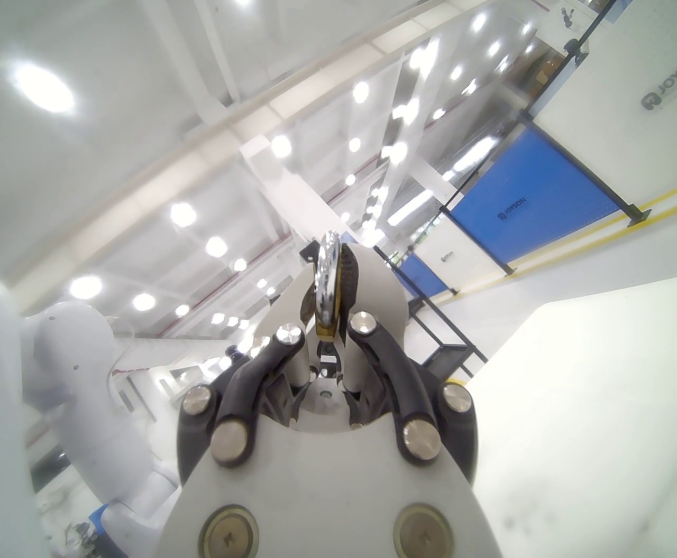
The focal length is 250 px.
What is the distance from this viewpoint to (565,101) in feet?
5.150

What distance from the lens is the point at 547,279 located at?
209.6cm

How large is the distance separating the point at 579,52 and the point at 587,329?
1.977 meters

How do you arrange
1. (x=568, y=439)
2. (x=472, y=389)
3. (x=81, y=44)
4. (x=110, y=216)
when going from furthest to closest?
1. (x=110, y=216)
2. (x=81, y=44)
3. (x=472, y=389)
4. (x=568, y=439)

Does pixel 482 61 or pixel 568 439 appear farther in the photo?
pixel 482 61

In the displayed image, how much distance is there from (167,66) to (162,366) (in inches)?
240.70

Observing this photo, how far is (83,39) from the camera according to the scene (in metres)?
1.903

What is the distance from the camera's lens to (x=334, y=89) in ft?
10.882

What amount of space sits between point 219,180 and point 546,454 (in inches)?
167.82

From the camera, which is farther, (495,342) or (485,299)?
(485,299)

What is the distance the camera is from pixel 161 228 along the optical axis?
12.246 feet

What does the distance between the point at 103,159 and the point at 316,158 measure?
9.915ft

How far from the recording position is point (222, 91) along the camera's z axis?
3052 mm

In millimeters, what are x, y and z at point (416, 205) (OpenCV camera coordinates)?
(2106, -1615, 6462)

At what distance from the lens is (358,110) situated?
4.251 meters

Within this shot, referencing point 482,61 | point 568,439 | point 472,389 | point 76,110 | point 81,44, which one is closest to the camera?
point 568,439

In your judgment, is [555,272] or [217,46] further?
[217,46]

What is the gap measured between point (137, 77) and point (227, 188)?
5.648 feet

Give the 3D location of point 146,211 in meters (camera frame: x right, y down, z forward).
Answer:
(-2.252, -0.700, 2.993)

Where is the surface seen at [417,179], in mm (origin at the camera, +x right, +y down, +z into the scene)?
(2000, -2134, 6039)

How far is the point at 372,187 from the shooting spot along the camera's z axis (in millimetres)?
6373

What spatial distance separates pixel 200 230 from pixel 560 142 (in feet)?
15.302

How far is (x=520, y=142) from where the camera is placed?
1.988 meters
